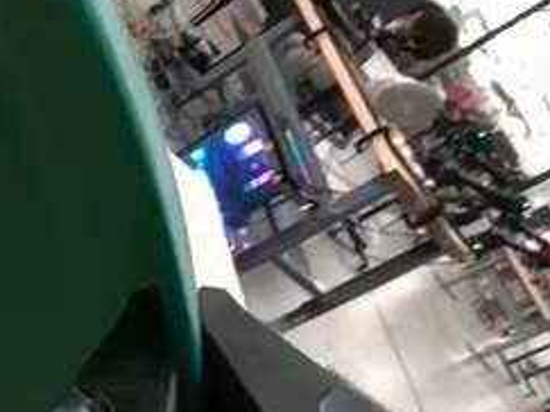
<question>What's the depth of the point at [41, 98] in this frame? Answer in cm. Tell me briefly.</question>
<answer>Looks like 10.1 centimetres.</answer>
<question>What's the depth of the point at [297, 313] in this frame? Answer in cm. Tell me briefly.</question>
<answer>Looks like 408.9 centimetres.</answer>
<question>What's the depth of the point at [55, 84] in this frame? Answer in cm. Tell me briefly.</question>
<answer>Looks like 9.8 centimetres.</answer>
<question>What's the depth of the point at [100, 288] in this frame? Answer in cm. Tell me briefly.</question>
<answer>Looks like 11.6 centimetres.</answer>
